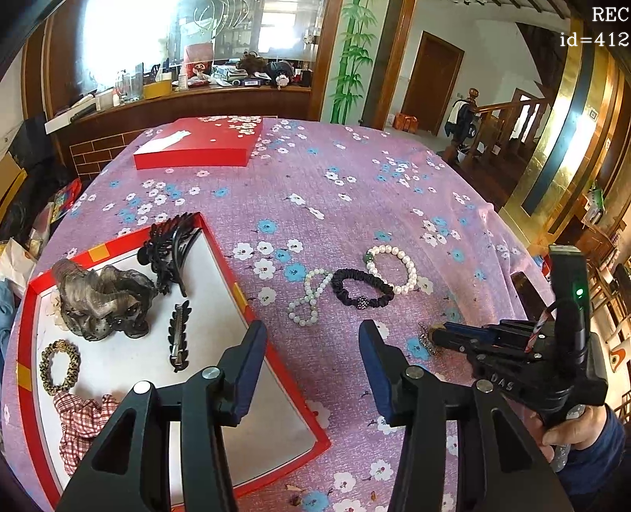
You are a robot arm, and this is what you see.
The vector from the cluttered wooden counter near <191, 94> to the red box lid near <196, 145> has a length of 44 cm.
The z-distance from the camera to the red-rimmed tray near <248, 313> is 19 cm.
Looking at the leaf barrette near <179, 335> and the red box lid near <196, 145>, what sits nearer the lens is the leaf barrette.
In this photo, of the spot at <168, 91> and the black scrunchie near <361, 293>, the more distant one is the spot at <168, 91>.
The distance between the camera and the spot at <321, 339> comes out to 21 cm.
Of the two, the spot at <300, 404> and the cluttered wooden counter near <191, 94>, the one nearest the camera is the spot at <300, 404>.
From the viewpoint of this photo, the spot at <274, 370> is 17 cm away.
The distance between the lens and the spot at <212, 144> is 37 cm.
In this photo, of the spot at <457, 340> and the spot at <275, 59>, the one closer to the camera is the spot at <457, 340>.
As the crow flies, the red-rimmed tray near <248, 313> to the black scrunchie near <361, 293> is 12 cm.
